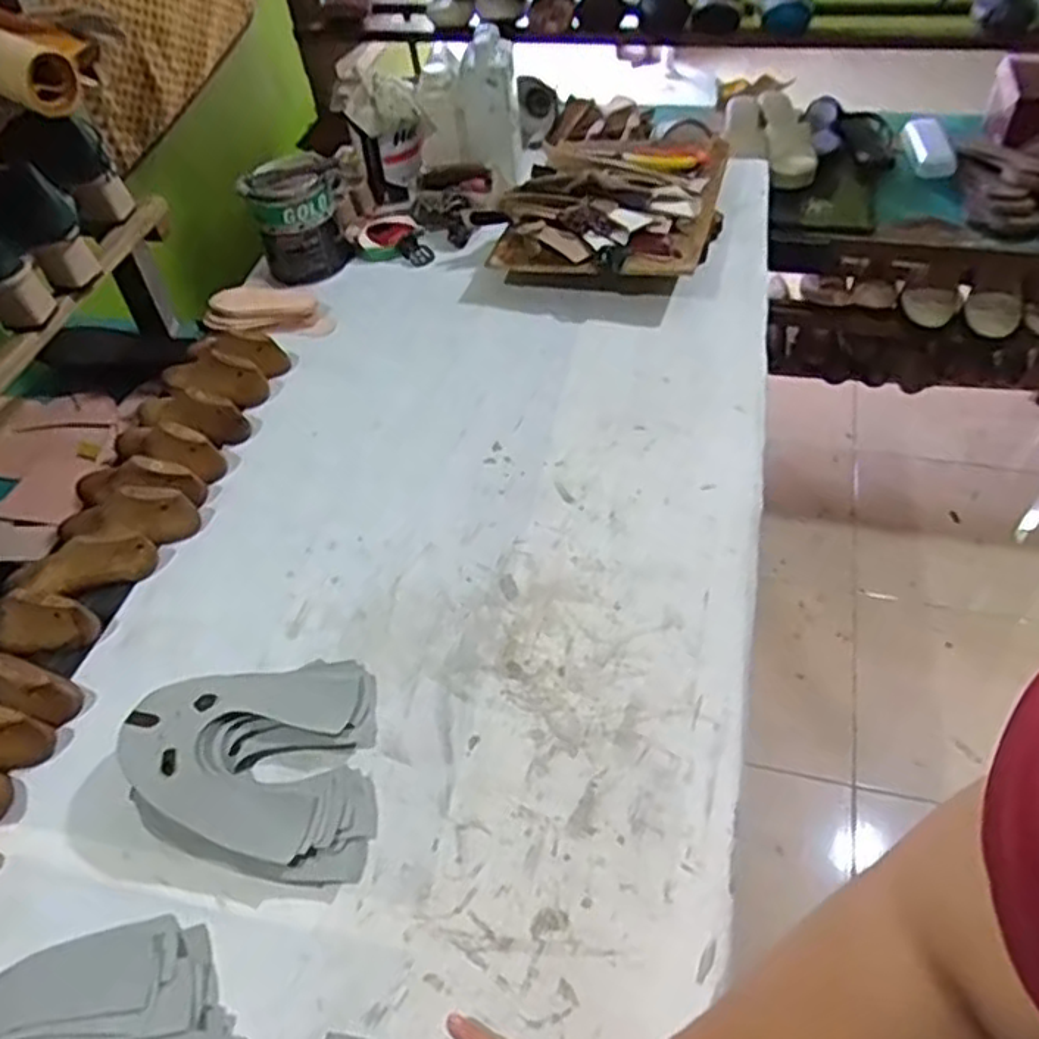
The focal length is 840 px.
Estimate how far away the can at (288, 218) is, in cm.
111.4
